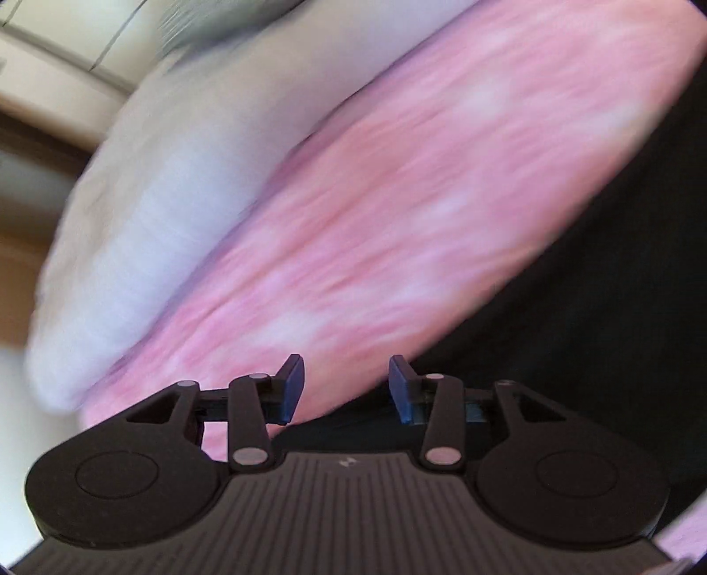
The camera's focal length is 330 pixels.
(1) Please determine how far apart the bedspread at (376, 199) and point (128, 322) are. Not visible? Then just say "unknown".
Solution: Around 32.7 centimetres, point to point.
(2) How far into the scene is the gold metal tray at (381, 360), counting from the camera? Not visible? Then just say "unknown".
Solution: unknown
